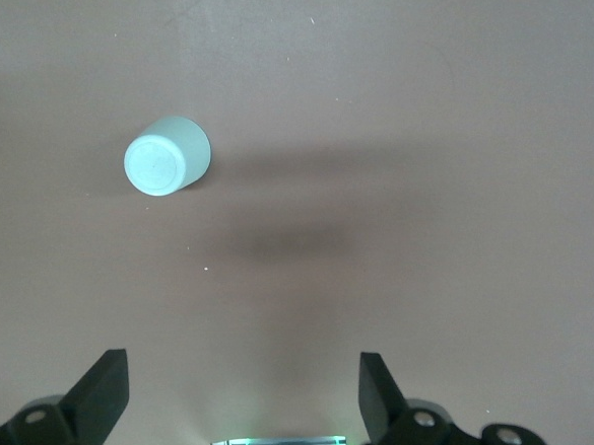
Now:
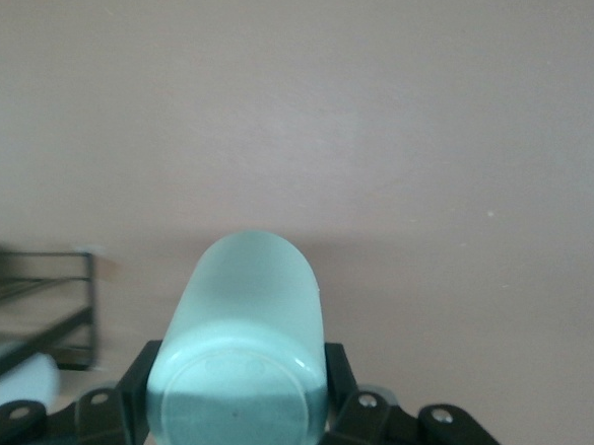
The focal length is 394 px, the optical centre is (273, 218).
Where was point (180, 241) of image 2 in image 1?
[0, 91]
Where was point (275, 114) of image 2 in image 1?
out of view
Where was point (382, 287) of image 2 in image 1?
[210, 116]
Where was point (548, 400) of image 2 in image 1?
[385, 211]
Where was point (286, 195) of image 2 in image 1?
[94, 26]
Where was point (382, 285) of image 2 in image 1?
[209, 113]
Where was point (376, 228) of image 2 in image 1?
[193, 53]
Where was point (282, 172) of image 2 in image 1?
[84, 0]
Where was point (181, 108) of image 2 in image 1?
out of view
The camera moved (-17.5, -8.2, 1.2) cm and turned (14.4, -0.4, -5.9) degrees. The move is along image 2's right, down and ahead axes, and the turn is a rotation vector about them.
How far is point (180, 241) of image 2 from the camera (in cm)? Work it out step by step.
Same point in image 1: (0, 91)
Lens distortion: small
With the camera's turn undone = (0, 91) rotated by (-14.4, 0.4, 5.9) degrees = (27, 169)
Parallax in x = 27 − 180 = -153 px
Pixels from centre = 27 − 273 = -246 px
Depth = (focal length × move right − pixels from centre × move ahead) / parallax = (394 × (-17.5) − (-246) × 1.2) / (-153) = (-6895 − (-295.2)) / (-153) = -6599.8 / (-153) = 43.1 cm
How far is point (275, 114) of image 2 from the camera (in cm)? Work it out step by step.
Same point in image 1: out of view, so can't triangulate
Depth by eye ≈ 41.0 cm
